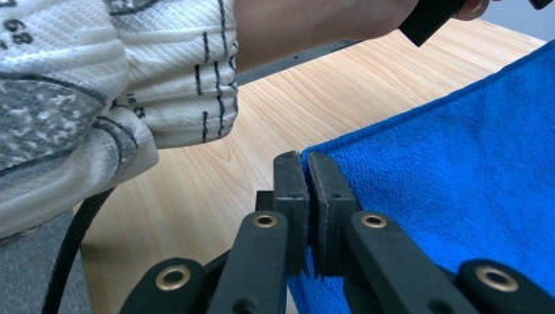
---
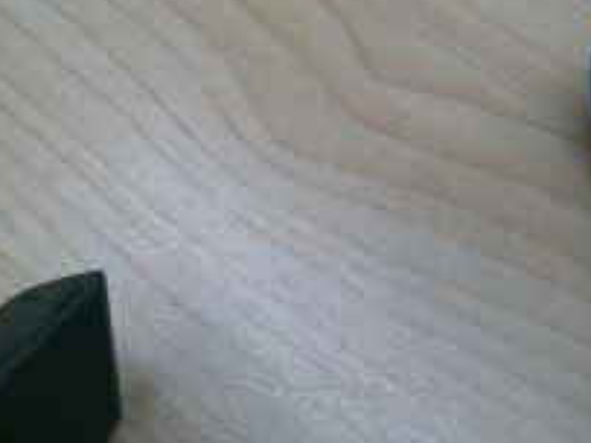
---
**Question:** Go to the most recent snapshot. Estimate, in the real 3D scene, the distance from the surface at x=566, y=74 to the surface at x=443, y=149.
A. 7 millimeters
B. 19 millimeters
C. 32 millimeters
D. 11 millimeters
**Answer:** C.

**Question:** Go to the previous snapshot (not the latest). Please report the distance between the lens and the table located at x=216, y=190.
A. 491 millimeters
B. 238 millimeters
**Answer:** B.

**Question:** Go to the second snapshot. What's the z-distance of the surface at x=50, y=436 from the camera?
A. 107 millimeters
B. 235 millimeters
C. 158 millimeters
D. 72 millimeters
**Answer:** D.

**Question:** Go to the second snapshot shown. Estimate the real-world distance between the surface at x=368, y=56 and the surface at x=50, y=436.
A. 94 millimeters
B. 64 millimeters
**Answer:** A.

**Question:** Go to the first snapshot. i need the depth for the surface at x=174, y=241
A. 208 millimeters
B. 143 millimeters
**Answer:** A.

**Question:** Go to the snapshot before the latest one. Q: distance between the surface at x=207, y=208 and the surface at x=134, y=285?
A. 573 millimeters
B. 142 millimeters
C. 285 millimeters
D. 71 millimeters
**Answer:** D.

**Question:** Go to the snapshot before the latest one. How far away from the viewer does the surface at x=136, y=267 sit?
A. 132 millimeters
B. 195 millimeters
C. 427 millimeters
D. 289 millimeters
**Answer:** B.

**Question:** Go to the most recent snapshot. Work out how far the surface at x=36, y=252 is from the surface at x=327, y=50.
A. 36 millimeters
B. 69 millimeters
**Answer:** B.

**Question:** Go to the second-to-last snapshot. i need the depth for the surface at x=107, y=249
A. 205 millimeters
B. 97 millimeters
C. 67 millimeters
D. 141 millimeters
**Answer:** A.

